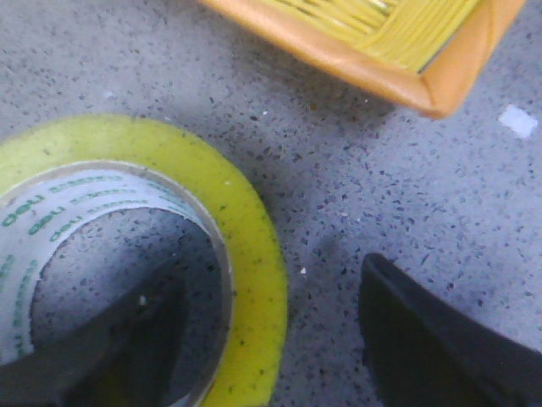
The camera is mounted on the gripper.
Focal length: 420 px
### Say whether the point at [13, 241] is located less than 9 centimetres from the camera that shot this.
No.

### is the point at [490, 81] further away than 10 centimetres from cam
Yes.

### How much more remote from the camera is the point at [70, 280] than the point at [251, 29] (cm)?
Around 3.6 centimetres.

